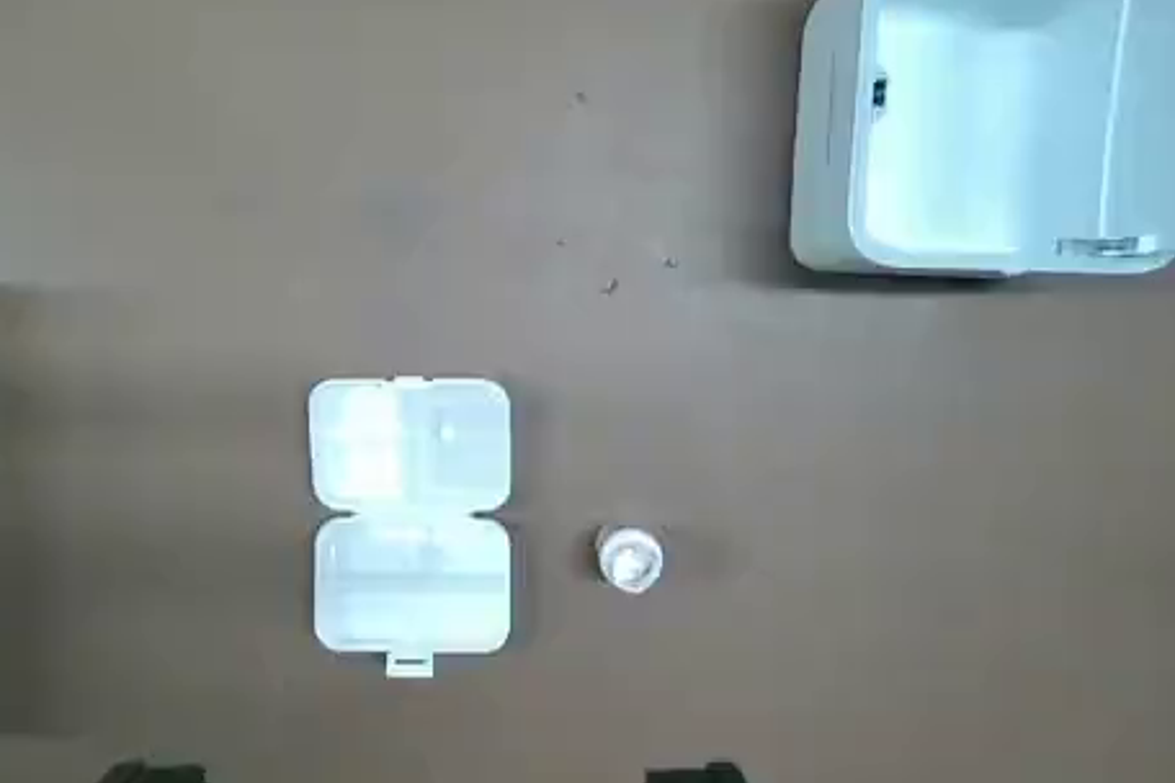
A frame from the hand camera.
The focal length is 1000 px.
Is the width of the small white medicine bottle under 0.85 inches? no
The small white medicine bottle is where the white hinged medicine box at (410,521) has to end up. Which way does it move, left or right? right
